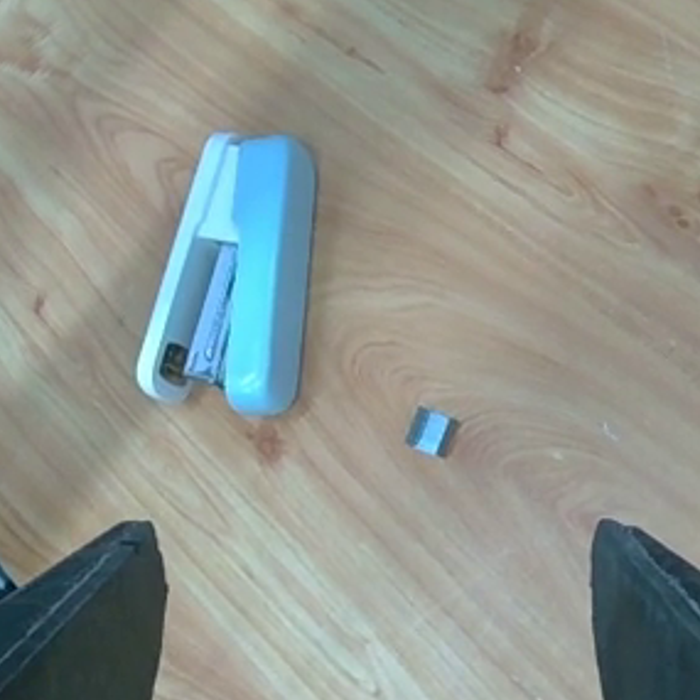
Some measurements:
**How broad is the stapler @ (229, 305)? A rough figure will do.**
About 5 centimeters

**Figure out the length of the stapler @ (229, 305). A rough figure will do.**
About 9 centimeters

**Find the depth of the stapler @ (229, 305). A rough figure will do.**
About 39 centimeters

